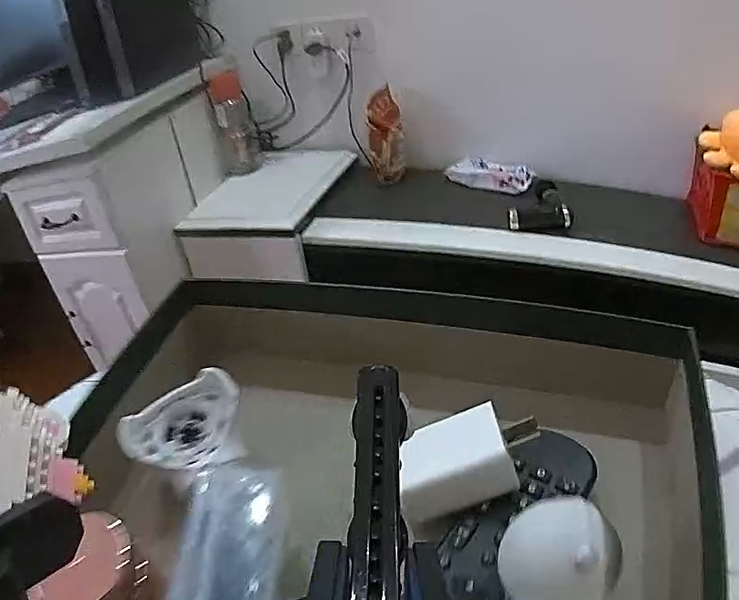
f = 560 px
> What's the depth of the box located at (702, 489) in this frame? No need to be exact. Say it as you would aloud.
eighteen centimetres
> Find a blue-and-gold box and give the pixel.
not in frame
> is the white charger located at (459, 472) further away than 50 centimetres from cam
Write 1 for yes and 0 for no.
0
